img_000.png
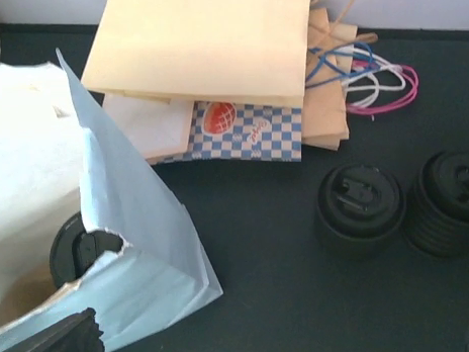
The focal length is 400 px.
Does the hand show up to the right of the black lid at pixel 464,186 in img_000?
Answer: No
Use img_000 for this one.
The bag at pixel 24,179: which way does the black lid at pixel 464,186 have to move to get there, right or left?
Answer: Left
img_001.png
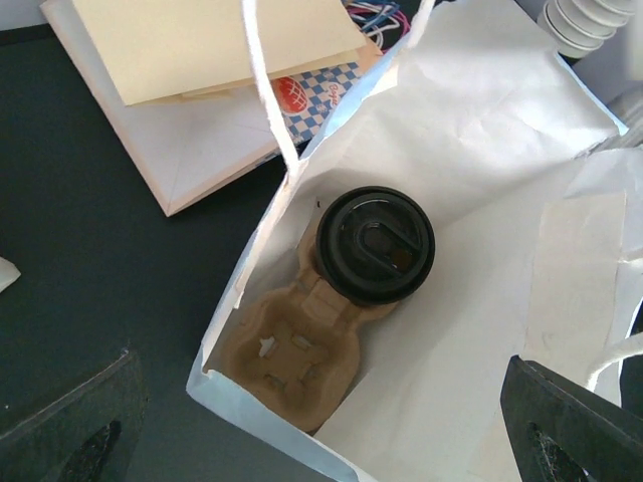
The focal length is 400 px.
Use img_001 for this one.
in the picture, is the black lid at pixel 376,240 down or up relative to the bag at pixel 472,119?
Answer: Down
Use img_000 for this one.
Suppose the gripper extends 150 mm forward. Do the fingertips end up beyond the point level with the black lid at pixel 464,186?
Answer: No
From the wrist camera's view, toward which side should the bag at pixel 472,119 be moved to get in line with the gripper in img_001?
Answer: Left
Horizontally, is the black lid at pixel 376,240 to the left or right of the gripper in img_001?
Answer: Right
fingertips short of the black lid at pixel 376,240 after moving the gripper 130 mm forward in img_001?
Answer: Yes
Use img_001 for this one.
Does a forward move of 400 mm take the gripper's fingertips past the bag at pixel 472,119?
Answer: Yes
